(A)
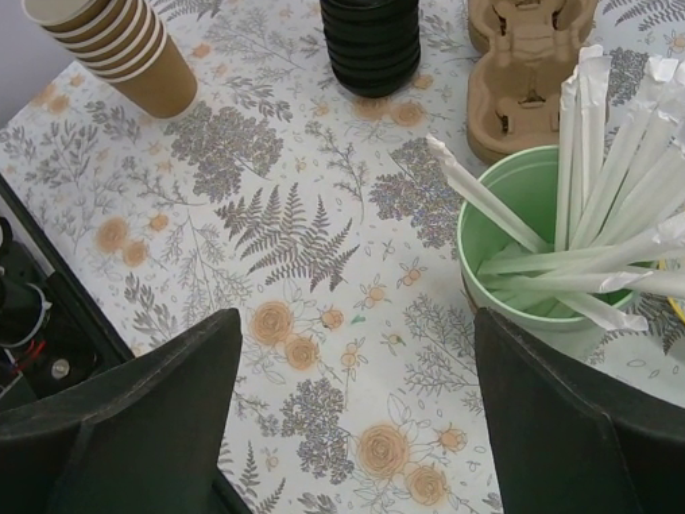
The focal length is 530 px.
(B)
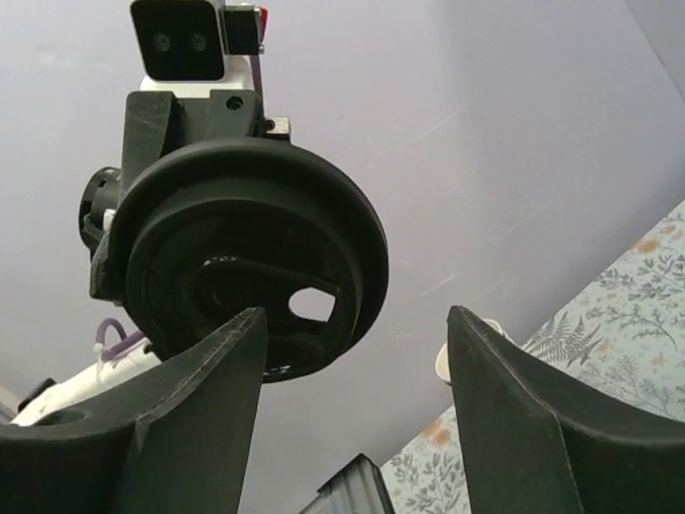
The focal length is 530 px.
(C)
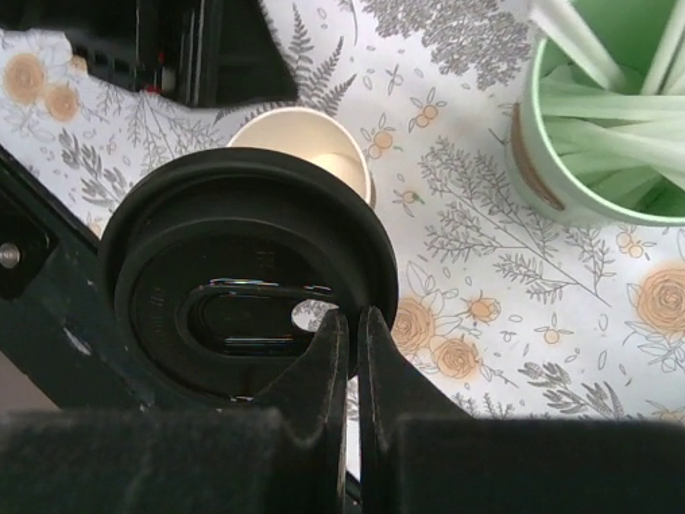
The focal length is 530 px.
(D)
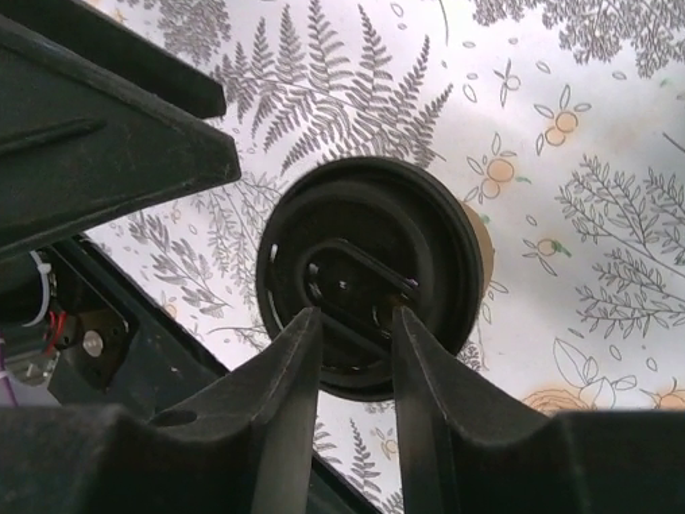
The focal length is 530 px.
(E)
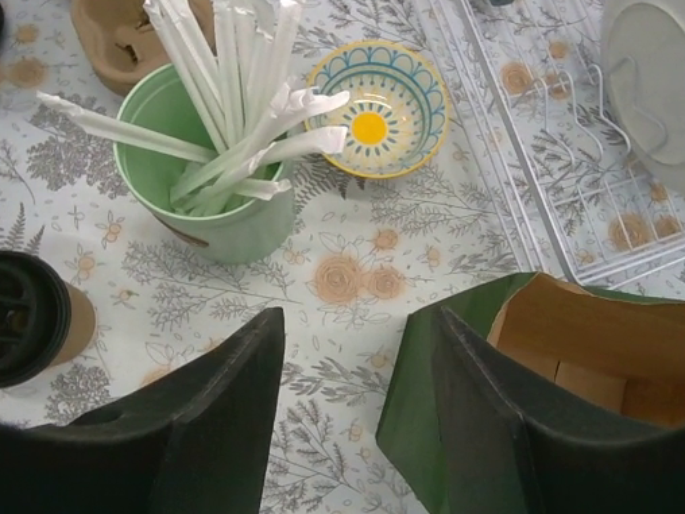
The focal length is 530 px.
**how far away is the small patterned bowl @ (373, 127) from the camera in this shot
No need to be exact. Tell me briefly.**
Roughly 481 millimetres.

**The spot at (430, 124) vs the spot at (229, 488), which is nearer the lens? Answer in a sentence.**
That's the spot at (229, 488).

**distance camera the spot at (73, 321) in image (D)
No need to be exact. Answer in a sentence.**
It's 405 millimetres away.

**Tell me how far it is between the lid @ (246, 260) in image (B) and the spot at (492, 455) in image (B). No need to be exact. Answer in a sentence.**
The distance is about 89 millimetres.

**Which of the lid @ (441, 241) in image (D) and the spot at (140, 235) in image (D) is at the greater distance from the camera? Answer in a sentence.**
The spot at (140, 235) in image (D) is farther.

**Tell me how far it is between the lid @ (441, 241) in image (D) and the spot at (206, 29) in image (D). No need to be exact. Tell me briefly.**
~239 millimetres

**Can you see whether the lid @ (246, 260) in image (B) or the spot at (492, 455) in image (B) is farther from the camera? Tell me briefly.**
The lid @ (246, 260) in image (B), by depth.

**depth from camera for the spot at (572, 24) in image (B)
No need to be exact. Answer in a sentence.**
Its depth is about 740 millimetres.

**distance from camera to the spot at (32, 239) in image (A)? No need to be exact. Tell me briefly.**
Estimated at 591 millimetres.

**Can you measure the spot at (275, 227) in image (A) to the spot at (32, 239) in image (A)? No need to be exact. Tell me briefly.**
~289 millimetres

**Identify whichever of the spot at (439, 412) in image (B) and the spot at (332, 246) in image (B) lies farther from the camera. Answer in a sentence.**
The more distant is the spot at (439, 412) in image (B).

